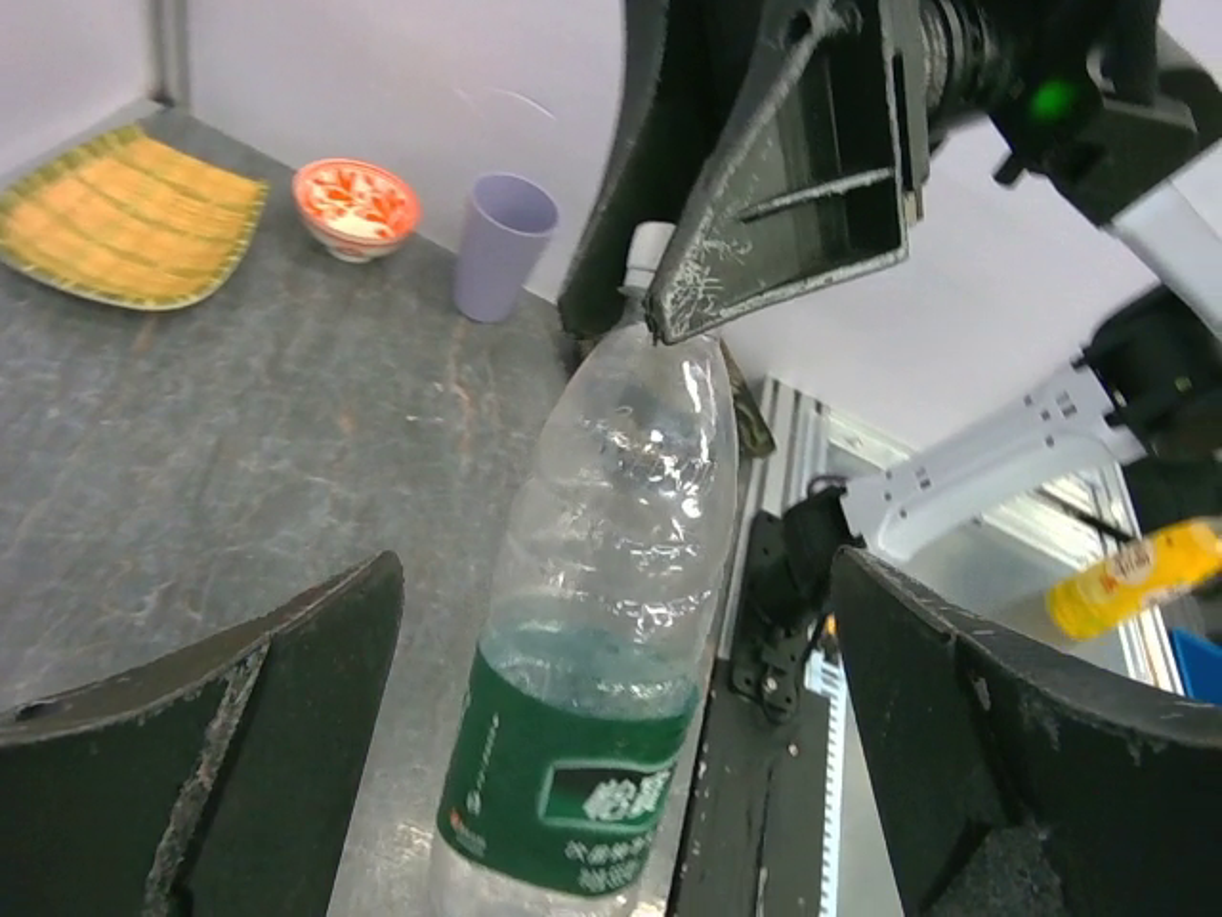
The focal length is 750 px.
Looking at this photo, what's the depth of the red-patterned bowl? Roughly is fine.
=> 749 millimetres
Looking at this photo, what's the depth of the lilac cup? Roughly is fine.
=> 675 millimetres
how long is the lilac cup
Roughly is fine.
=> 144 millimetres
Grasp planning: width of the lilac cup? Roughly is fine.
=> 72 millimetres
